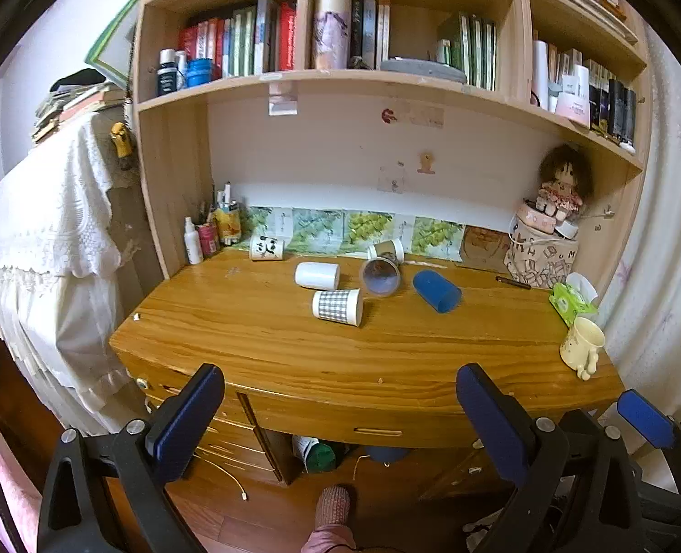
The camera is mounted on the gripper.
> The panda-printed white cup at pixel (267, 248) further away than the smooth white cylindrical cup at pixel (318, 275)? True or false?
True
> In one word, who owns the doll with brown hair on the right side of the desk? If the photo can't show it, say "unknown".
Unknown
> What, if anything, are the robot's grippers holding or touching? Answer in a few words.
Nothing
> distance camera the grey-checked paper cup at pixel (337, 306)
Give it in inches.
19.6 inches
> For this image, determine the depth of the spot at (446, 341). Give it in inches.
19.5 inches
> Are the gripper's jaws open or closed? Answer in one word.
Open
